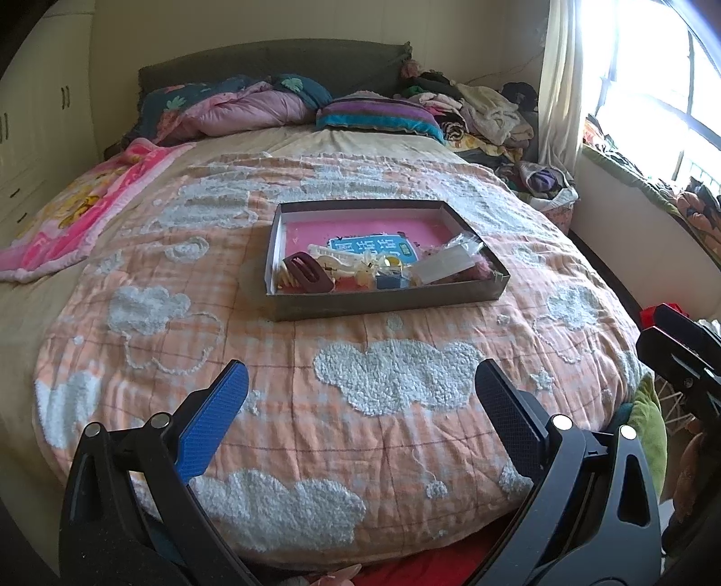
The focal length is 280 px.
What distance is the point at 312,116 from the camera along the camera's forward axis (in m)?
1.192

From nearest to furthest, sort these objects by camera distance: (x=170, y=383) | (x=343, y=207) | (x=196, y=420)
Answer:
1. (x=196, y=420)
2. (x=170, y=383)
3. (x=343, y=207)

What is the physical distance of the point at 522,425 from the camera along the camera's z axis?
2.69 inches

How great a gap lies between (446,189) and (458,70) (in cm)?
197.1

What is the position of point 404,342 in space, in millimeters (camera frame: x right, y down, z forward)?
(49, 60, 293)

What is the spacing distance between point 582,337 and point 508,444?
1.199 feet

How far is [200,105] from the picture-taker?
916mm

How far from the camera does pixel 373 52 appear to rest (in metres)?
1.532

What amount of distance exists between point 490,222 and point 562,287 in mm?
214

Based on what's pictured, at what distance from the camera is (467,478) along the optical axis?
192mm

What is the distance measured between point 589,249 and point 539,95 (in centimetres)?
110.1

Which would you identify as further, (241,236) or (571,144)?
(571,144)

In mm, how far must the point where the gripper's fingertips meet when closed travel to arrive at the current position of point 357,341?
160

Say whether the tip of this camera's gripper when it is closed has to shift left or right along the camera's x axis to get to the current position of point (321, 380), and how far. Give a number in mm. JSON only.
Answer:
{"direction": "left", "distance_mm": 36}

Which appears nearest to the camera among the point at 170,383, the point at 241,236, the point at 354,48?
the point at 170,383

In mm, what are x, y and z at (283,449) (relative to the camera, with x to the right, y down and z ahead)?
(-64, 137, 199)

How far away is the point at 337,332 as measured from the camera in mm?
292

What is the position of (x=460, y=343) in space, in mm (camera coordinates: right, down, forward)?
(114, 64, 296)

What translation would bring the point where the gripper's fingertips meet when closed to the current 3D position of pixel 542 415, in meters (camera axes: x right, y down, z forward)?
(0.059, 0.006, -0.063)

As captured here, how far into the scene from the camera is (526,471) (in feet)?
0.198

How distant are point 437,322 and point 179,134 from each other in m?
1.391

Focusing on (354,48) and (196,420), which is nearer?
(196,420)

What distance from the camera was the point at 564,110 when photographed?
1.172 m

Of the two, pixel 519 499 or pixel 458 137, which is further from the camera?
pixel 458 137

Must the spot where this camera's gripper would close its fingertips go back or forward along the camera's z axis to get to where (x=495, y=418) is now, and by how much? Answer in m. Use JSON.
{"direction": "back", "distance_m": 0.044}

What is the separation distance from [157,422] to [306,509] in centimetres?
17.9

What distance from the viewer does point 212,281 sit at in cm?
33.3
